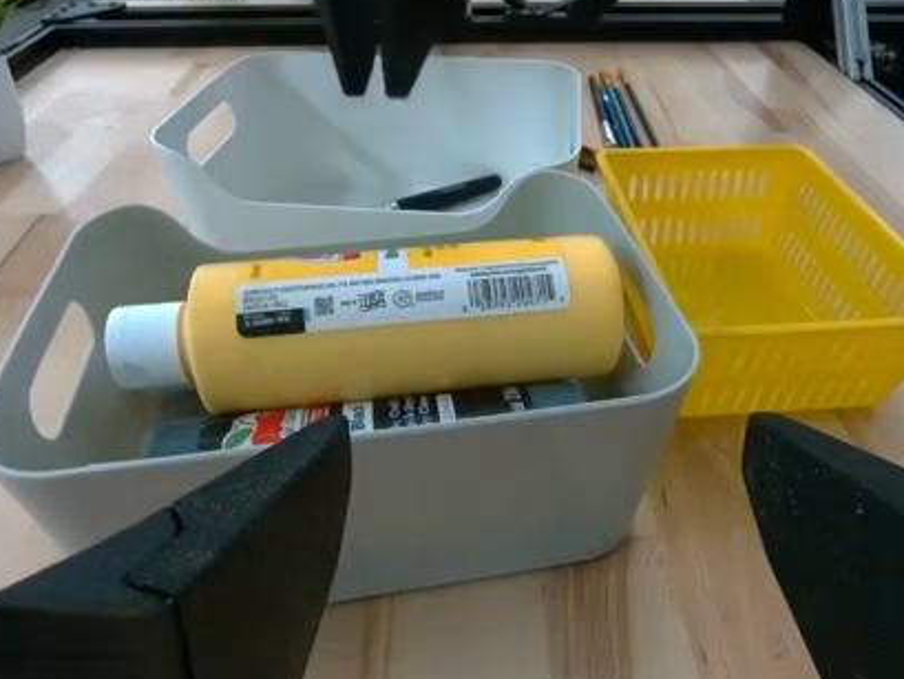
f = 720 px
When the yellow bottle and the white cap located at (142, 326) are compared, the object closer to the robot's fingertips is the yellow bottle.
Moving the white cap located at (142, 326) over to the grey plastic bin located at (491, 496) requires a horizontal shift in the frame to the right.
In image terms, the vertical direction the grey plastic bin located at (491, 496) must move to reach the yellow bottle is up.
